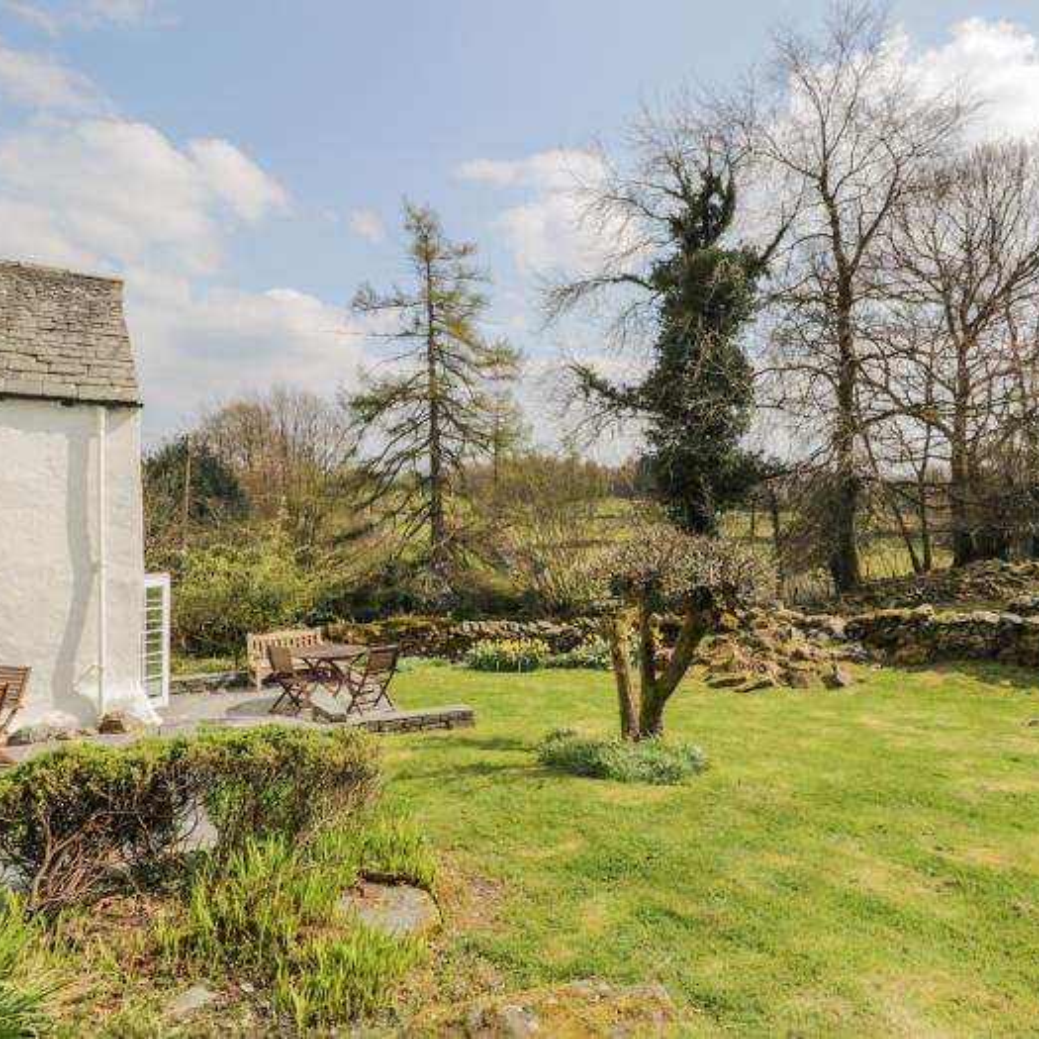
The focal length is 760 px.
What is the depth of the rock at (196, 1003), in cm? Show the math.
Endpoints: (169, 1013), (216, 992)
Real size ≈ 23.9 cm
Size in pixels = √((216 - 169)² + (1013 - 992)²) = 51 px
Depth = focal length · real size / size in pixels = 760 · 23.9 / 51 = 356.2 cm
